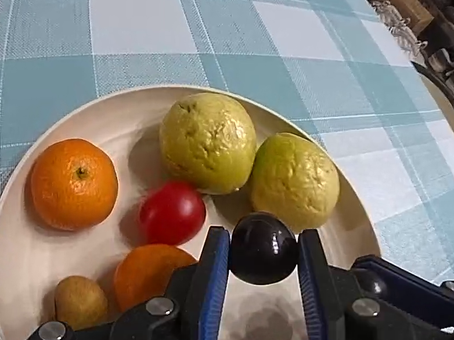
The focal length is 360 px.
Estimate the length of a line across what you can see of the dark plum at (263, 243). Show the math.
Real size ~ 2.6 cm
Endpoints: (263, 212), (263, 285)
Size in the image = 285 - 212 = 73 px
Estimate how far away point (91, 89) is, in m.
0.201
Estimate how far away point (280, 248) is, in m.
0.118
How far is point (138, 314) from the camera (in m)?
0.073
